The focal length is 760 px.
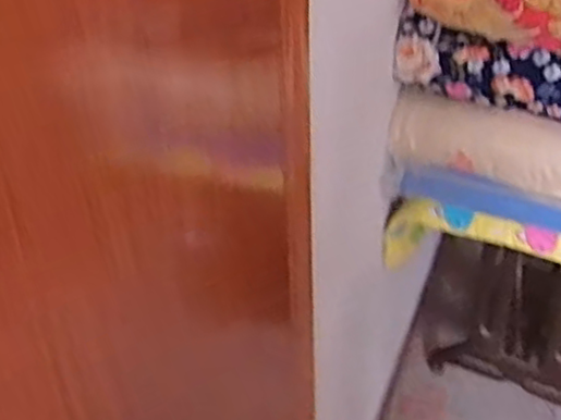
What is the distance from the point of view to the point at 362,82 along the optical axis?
1.098 metres

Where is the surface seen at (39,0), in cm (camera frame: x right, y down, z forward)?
(-9.9, -8.9, 33.3)

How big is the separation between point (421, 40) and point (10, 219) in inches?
29.82

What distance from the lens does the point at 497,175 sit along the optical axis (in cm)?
107.4

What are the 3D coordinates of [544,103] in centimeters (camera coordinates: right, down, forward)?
(34.9, -14.0, 96.5)

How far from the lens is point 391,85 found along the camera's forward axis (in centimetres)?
107.3

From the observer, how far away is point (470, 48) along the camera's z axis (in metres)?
0.978

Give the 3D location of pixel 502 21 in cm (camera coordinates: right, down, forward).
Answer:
(27.6, -23.4, 90.3)

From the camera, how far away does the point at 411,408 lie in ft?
5.755

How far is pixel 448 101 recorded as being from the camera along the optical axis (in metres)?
1.039

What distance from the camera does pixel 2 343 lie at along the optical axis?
37.4cm

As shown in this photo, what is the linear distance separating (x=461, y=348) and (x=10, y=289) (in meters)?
1.542

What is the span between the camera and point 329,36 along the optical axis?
1.087 metres

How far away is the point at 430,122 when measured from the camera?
1076 millimetres
